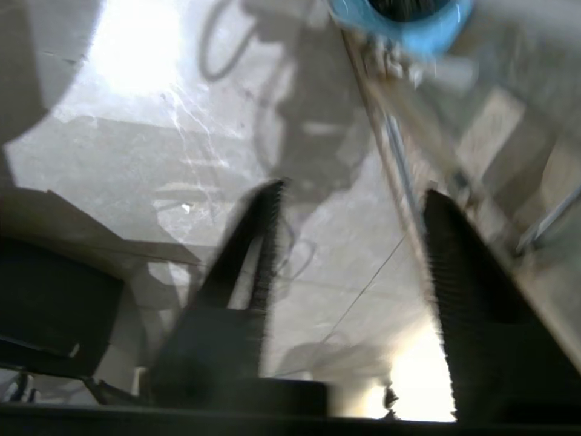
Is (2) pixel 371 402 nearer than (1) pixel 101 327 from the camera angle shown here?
No

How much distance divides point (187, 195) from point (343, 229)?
9.92 inches

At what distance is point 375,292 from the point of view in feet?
2.520

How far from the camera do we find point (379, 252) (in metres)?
0.690

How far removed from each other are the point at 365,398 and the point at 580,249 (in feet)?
3.404

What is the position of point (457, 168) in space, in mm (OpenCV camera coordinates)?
(119, -36, 271)

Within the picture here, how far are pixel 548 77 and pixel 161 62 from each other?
386 mm

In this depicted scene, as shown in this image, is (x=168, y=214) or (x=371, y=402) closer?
(x=168, y=214)

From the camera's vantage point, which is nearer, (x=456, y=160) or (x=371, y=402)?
(x=456, y=160)

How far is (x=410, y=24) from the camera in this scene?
274 millimetres

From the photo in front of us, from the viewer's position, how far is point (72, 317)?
1.528 feet

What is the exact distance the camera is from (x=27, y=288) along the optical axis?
44.4cm

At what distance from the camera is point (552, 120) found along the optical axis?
20.2 cm

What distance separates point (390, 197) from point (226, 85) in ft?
0.988

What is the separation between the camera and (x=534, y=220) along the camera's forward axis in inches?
8.15

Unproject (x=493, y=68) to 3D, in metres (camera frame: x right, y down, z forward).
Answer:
(0.134, -0.099, 0.248)

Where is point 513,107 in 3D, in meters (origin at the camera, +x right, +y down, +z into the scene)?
(0.136, -0.067, 0.228)

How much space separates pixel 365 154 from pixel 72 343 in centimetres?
43.0

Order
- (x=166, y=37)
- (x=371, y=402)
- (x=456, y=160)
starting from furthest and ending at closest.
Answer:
(x=371, y=402)
(x=166, y=37)
(x=456, y=160)

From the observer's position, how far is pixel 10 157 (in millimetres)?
501

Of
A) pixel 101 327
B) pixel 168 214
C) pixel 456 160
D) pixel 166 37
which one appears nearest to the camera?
pixel 456 160

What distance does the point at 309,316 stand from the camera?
79.6 cm

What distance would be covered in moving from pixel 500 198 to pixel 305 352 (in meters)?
0.728
